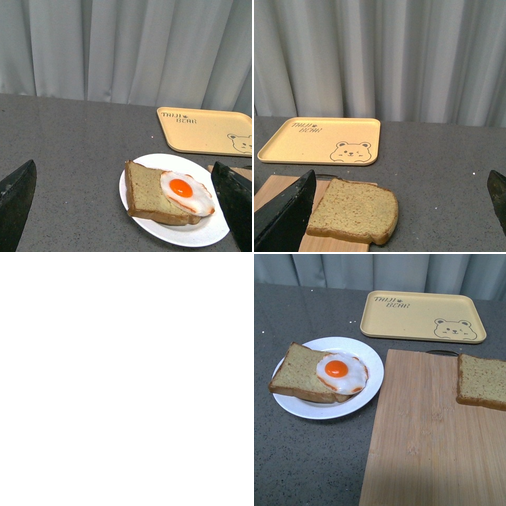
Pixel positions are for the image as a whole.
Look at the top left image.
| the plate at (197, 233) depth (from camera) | 33.3 cm |
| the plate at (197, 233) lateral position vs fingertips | 14.1 cm right |
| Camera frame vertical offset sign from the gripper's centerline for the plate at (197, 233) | Down |
